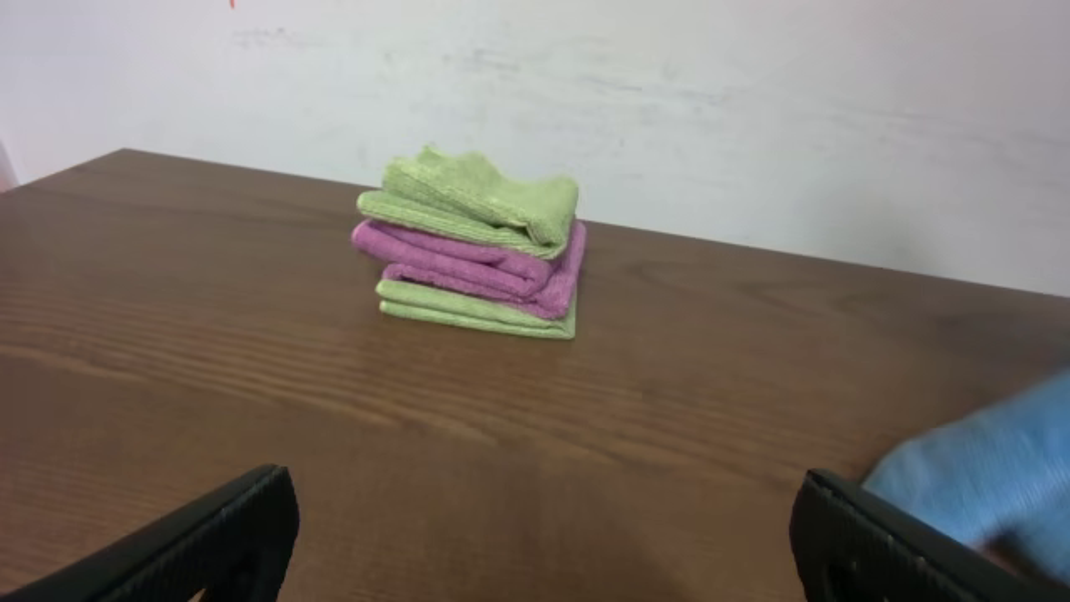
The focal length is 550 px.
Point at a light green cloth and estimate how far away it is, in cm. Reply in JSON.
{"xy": [447, 198], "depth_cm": 38.9}
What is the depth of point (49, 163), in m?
0.70
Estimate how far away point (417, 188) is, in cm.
38.8
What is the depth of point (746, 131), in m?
0.59
